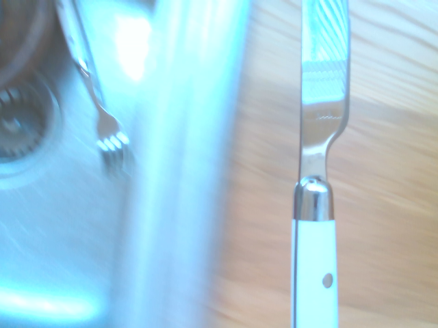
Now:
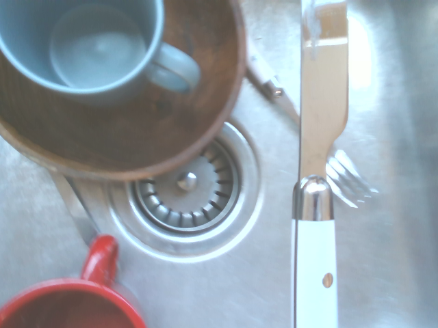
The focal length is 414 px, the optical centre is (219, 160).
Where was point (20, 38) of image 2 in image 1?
out of view
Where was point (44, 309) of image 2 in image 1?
out of view
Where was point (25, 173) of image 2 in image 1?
out of view
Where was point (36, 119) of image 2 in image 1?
out of view
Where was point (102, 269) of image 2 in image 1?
out of view
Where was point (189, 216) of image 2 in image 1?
out of view
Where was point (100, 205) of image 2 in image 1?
out of view
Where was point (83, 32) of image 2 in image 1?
out of view
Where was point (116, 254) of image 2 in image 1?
out of view
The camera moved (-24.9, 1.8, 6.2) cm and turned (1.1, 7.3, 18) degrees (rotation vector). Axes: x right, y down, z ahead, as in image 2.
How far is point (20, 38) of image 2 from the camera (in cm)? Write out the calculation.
In image 1: out of view, so can't triangulate
Depth by eye ≈ 24.6 cm
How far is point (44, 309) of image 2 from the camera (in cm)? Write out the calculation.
In image 1: out of view, so can't triangulate
Depth by eye ≈ 29.2 cm
